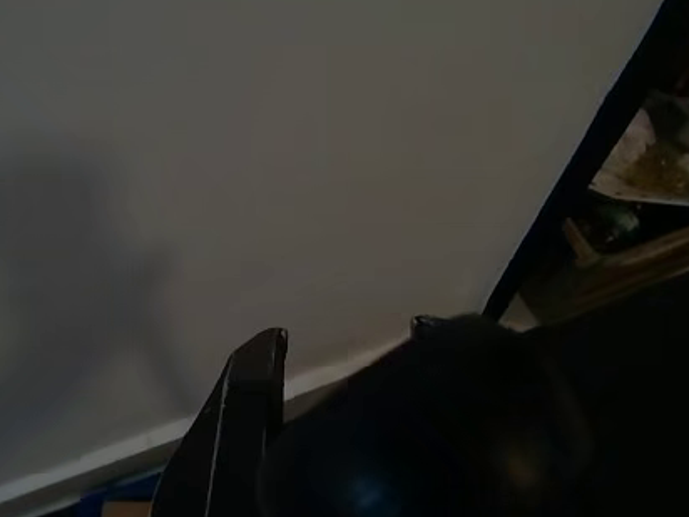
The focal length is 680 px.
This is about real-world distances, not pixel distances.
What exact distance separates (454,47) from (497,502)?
29.3 cm

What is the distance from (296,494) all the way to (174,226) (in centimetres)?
30.7

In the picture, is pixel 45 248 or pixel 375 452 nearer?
pixel 375 452

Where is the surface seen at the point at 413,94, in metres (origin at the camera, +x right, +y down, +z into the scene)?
(0.035, -0.086, 0.350)

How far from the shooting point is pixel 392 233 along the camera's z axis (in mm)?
469

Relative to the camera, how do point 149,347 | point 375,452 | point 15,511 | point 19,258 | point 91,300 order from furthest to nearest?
point 15,511 → point 149,347 → point 91,300 → point 19,258 → point 375,452

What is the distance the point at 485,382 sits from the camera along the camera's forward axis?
7.5 centimetres

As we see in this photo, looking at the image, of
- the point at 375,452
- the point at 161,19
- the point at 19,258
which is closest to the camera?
the point at 375,452

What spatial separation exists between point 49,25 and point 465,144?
0.26 m

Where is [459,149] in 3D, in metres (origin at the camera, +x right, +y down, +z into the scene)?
(0.069, -0.067, 0.412)

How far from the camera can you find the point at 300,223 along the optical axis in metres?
0.41

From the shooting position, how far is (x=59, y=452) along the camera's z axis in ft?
1.92

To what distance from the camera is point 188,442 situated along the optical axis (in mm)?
83

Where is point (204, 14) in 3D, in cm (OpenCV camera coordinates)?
(-5.5, -9.6, 25.5)

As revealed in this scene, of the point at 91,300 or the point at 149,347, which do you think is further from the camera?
the point at 149,347

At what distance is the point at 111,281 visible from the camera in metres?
0.38

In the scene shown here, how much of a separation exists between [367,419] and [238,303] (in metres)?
0.40

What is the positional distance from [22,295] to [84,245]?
0.05m

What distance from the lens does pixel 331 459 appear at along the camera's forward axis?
71 mm

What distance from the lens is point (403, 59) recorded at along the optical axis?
1.062ft

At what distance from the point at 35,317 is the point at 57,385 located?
10.1 cm

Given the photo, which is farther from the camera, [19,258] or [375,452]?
[19,258]

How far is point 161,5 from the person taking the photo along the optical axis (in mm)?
243
